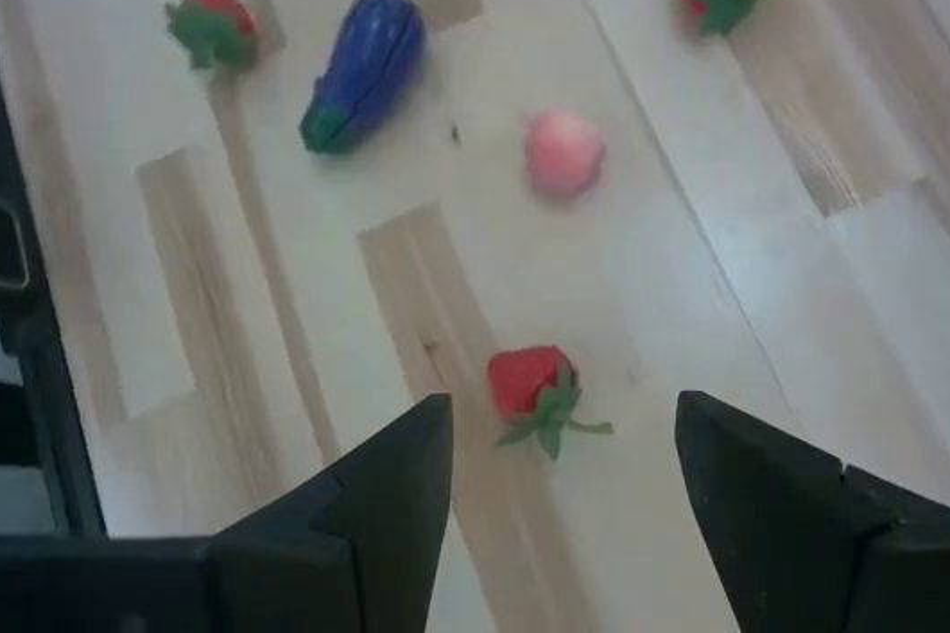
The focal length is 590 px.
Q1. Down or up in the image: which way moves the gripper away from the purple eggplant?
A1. down

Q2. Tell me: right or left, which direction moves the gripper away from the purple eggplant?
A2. right

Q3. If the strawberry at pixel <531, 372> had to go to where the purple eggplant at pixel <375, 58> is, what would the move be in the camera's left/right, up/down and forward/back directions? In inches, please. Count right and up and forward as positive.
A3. [-2.5, +4.9, +0.9]

